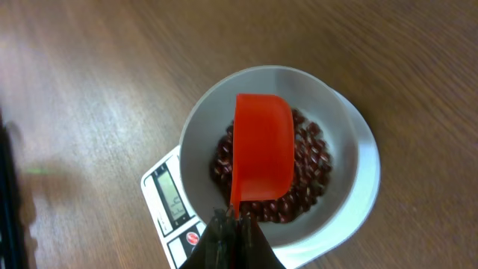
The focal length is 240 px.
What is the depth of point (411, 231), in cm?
18.8
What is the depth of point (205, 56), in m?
0.306
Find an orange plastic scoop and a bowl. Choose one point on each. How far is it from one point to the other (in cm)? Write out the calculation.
Orange plastic scoop: at (263, 157), depth ≈ 11.4 cm
Bowl: at (284, 81), depth ≈ 17.6 cm
Difference in the image plane ≈ 5.4 cm
Depth difference = 17.6 − 11.4 = 6.2 cm
Straight-line distance = √(difference in the image plane² + depth difference²) = √(5.4² + 6.2²) = 8.2 cm
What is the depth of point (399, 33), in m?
0.229
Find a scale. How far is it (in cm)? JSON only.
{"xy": [180, 226], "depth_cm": 23.9}
